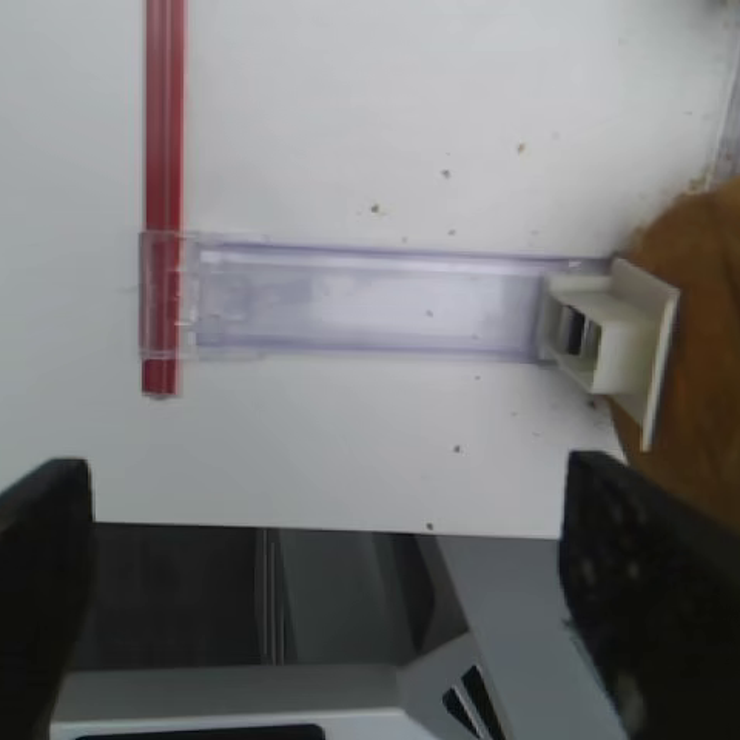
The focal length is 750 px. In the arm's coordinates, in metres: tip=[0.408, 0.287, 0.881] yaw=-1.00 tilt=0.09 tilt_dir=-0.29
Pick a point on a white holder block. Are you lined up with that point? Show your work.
White holder block: pixel (605, 324)
Where the gripper would land: (297, 307)
Offset right in the picture ~ 0.077 m
Offset up in the picture ~ 0.007 m (measured parallel to the ground, though from here the point appears below the landing spot)
Picture right, in the arm's axes = (cos(yaw), sin(yaw)) = (cos(-1.00), sin(-1.00)) = (0.540, -0.841)
Picture up, in the arm's axes = (-sin(yaw), cos(yaw)) = (0.841, 0.540)
Move = offset right * picture right + offset up * picture up = 0.077 * (0.540, -0.841) + 0.007 * (0.841, 0.540) = (0.047, -0.061) m
Target = tip + move = (0.408, 0.287) + (0.047, -0.061) = (0.455, 0.226) m
Length of the move = sqrt(0.047**2 + (-0.061)**2) = 0.077 m
Lined up (within 0.02 m)? 0.077 >= 0.02, so no
